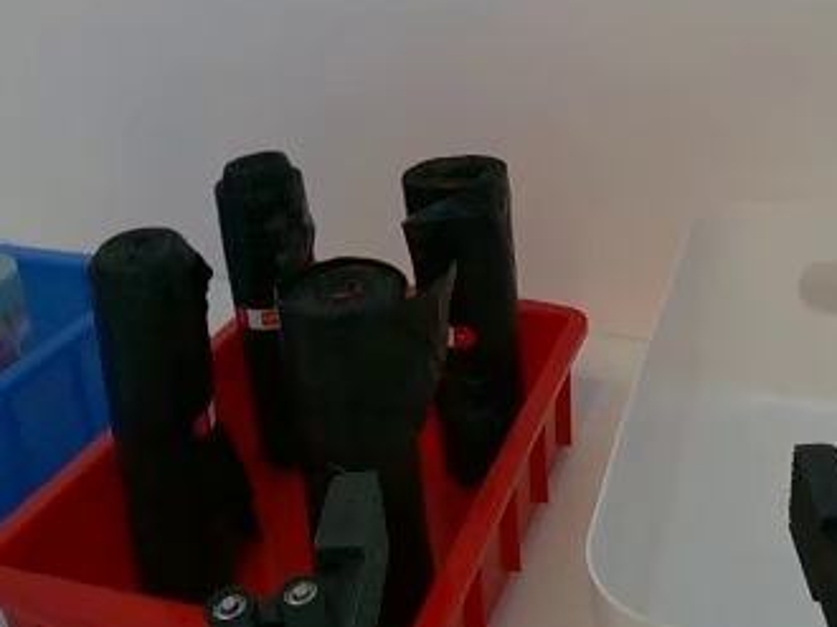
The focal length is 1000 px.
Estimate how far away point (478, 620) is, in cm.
38.5
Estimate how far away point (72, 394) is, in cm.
50.2
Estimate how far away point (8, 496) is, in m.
0.47
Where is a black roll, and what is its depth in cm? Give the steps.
Pixel: (188, 496)
Endpoints: (114, 424), (211, 407)
Span in pixels = sqrt((211 - 114)^2 + (424 - 407)^2) = 98 px
Actual span ≈ 3.6 cm
Depth = focal length * actual span / span in pixels = 1000 * 3.6 / 98 = 36.7 cm
